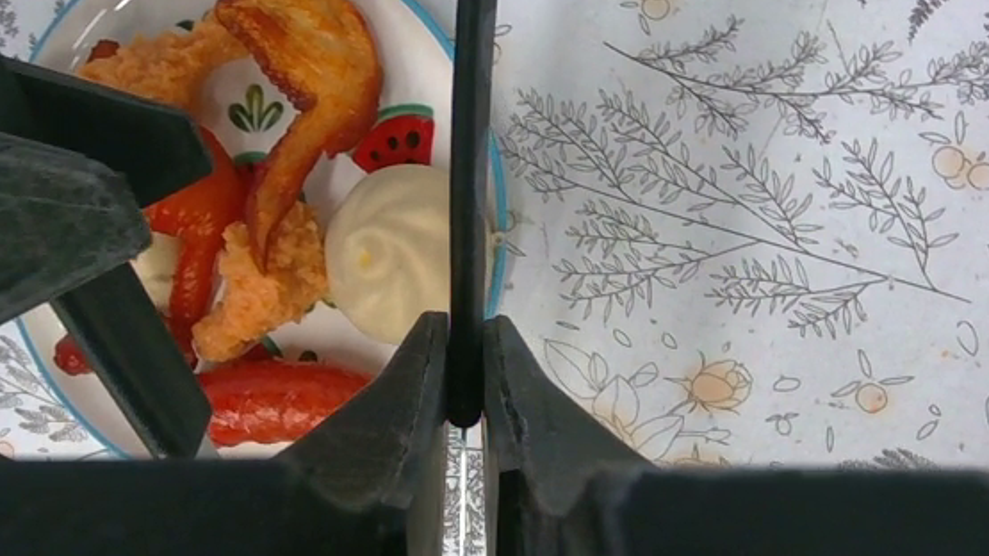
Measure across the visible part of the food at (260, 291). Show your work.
True size ≈ 3.3 cm
Edges: (227, 234), (280, 323)
Size in pixels = √((280 - 227)² + (323 - 234)²) = 104 px
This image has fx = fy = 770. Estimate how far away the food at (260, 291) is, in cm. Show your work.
Distance from the camera = focal length · true size / size in pixels = 770 · 3.3 / 104 = 24.4 cm
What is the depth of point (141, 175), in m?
0.140
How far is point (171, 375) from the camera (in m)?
0.133
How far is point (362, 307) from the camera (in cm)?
23.9
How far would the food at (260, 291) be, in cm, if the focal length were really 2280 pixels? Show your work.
Distance from the camera = focal length · true size / size in pixels = 2280 · 3.3 / 104 = 72.3 cm
